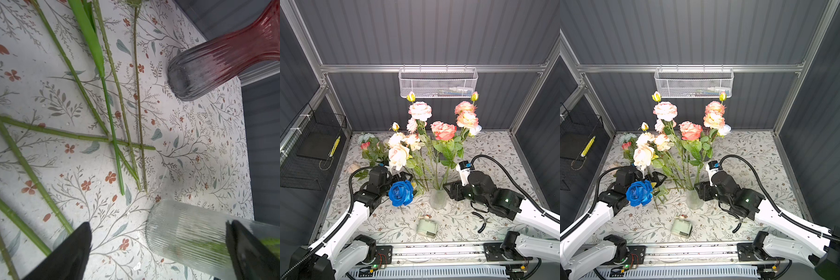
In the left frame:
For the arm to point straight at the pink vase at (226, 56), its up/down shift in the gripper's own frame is 8.8 centimetres up.
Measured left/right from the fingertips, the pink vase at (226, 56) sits 12.3 centimetres to the right.
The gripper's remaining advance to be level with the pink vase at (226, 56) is 25.2 centimetres.
